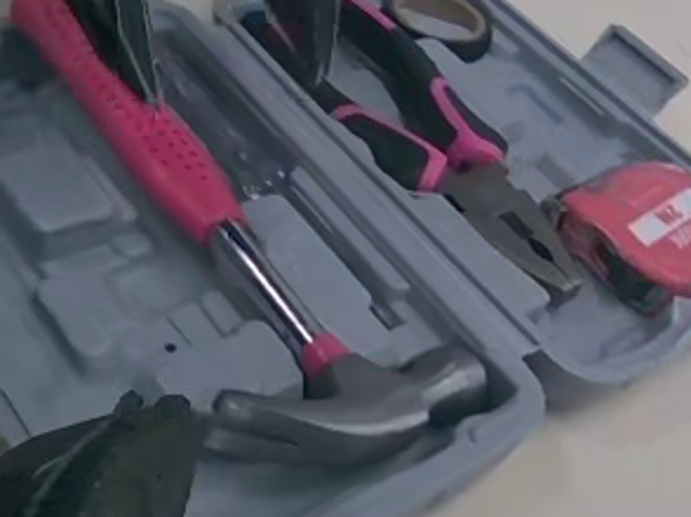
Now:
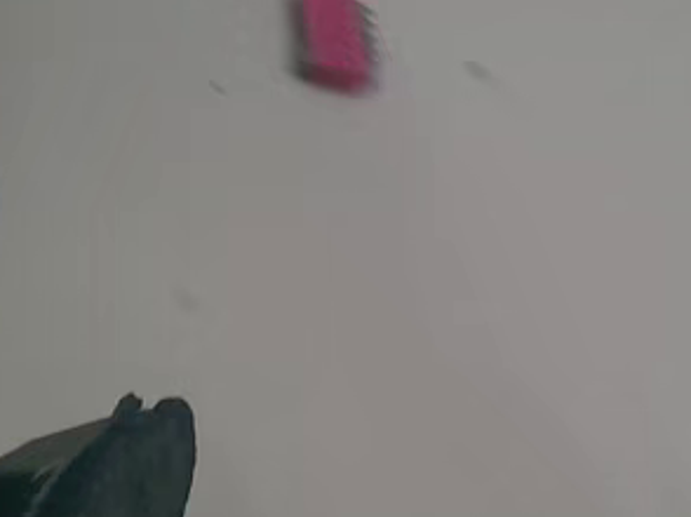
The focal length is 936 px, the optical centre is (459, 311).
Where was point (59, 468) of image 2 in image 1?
on the gripper
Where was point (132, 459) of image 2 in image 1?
on the gripper
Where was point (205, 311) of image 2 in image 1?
out of view
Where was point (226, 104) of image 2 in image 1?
out of view
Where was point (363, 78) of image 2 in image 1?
out of view
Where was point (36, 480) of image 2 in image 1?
on the gripper
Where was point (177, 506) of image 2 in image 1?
on the gripper
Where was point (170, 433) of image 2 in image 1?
on the gripper
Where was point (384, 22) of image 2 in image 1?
out of view
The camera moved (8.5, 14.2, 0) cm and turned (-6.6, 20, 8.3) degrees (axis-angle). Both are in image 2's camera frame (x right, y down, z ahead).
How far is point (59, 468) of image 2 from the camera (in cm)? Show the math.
Match in image 1: it moves with the camera, so can't triangulate
Depth ≈ 7.3 cm
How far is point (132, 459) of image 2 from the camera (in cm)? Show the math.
Match in image 1: it moves with the camera, so can't triangulate
Depth ≈ 8.5 cm
